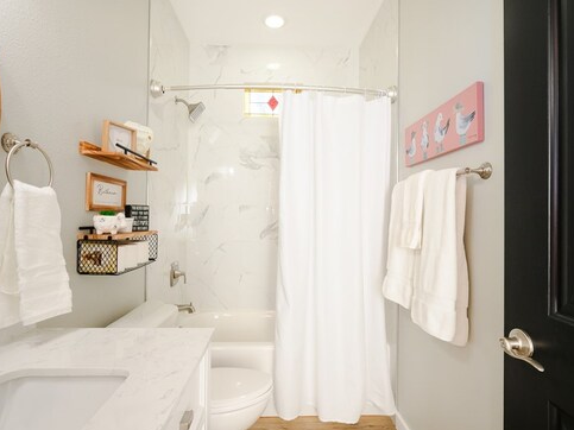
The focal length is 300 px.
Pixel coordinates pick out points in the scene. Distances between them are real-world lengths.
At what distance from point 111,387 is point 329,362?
1.20 m

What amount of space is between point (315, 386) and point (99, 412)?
1.35 m

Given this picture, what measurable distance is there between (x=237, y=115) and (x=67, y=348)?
202 cm

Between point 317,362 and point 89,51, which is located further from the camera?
point 317,362

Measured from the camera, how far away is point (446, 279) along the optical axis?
1109 millimetres

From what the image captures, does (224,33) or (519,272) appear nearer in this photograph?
(519,272)

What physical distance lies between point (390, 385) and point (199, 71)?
2.60 meters

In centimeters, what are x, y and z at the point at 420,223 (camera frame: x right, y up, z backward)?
(56, -4, -127)

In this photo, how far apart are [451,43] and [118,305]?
6.03 feet

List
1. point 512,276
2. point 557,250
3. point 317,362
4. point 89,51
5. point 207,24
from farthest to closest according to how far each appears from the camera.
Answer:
point 207,24 > point 317,362 > point 89,51 > point 512,276 > point 557,250

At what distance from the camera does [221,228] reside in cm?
240

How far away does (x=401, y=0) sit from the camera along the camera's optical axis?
1.72m

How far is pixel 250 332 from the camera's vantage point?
2.31m

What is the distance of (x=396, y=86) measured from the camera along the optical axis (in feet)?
5.81

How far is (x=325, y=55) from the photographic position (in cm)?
246

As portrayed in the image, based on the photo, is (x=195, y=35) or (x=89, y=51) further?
(x=195, y=35)

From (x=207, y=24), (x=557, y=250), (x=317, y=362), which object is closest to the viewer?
(x=557, y=250)

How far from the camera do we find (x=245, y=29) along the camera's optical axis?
7.27ft

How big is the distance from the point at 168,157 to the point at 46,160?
1.05 meters

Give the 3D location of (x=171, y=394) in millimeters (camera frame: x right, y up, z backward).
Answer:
(-230, -359, -582)

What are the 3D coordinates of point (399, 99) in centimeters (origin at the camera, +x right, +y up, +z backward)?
(65, 67, -174)

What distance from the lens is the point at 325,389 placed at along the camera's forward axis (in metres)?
1.59

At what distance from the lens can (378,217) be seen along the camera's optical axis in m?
1.66
